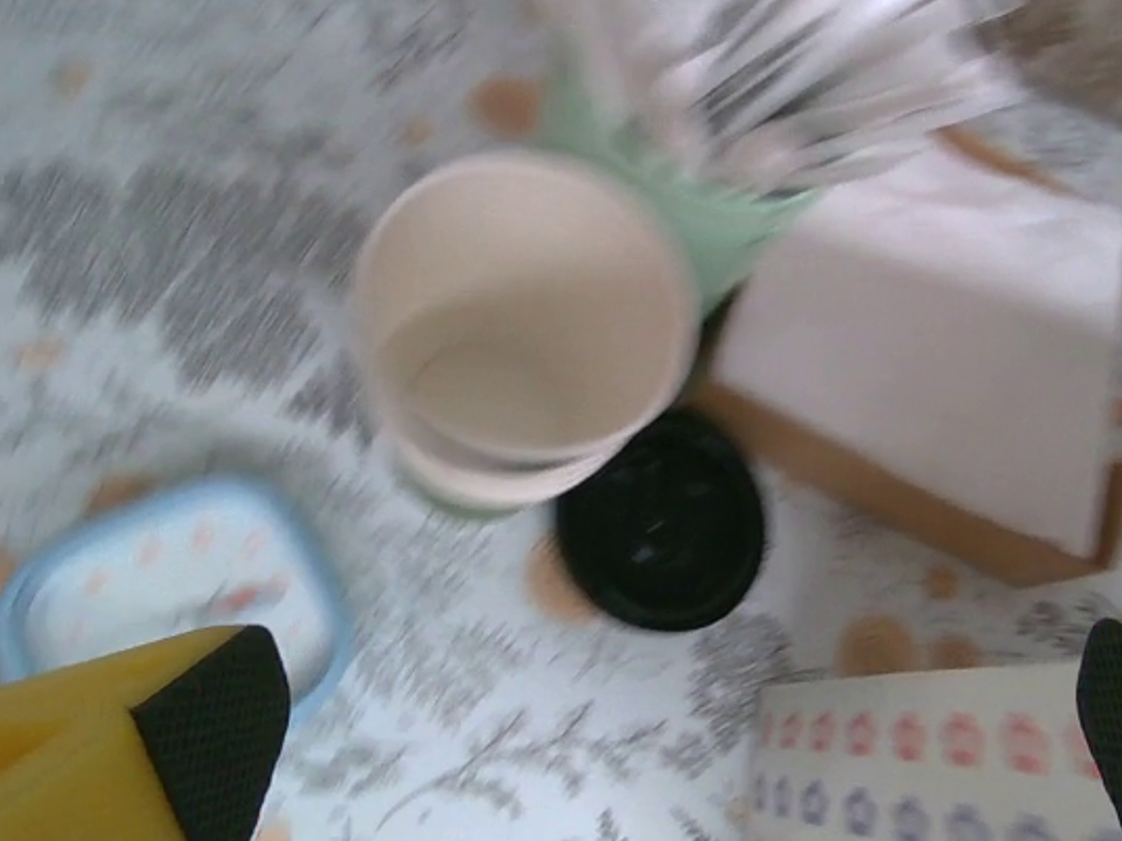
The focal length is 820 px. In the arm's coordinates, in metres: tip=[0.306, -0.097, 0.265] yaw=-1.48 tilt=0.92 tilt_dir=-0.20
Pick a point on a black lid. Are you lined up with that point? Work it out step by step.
Black lid: pixel (662, 521)
Spot straight below the gripper: (452, 701)
Offset right in the picture ≈ 0.080 m
Offset up in the picture ≈ 0.071 m
Picture right, in the arm's axes = (cos(yaw), sin(yaw)) = (cos(-1.48), sin(-1.48)) = (0.091, -0.996)
Picture up, in the arm's axes = (-sin(yaw), cos(yaw)) = (0.996, 0.091)
Move = offset right · picture right + offset up · picture up = 0.080 · (0.091, -0.996) + 0.071 · (0.996, 0.091) = (0.078, -0.073) m
New position = tip + move = (0.306, -0.097) + (0.078, -0.073) = (0.384, -0.170) m
Distance to move = √(0.078² + (-0.073)²) = 0.107 m
Lined up (within 0.02 m)? 0.107 ≥ 0.02, so no
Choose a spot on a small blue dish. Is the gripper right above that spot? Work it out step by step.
Small blue dish: pixel (176, 580)
Spot straight below the gripper: (452, 701)
Offset right in the picture ≈ -0.097 m
Offset up in the picture ≈ 0.037 m
Picture right, in the arm's axes = (cos(yaw), sin(yaw)) = (cos(-1.48), sin(-1.48)) = (0.091, -0.996)
Picture up, in the arm's axes = (-sin(yaw), cos(yaw)) = (0.996, 0.091)
Move = offset right · picture right + offset up · picture up = -0.097 · (0.091, -0.996) + 0.037 · (0.996, 0.091) = (0.028, 0.100) m
New position = tip + move = (0.306, -0.097) + (0.028, 0.100) = (0.334, 0.003) m
Distance to move = √(0.028² + 0.100²) = 0.104 m
Lined up (within 0.02 m)? 0.104 ≥ 0.02, so no
